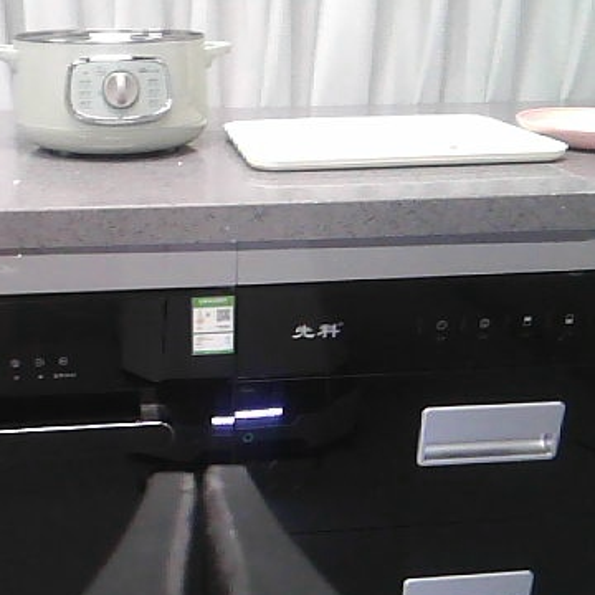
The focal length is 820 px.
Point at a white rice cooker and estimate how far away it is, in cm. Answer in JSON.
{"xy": [96, 90], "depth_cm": 91.4}
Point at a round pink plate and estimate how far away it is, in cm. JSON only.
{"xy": [584, 129], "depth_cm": 98.4}
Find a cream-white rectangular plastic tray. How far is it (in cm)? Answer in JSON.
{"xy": [493, 134], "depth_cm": 105.2}
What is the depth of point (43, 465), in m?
0.881
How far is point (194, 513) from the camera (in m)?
0.102
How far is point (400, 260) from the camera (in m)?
0.836
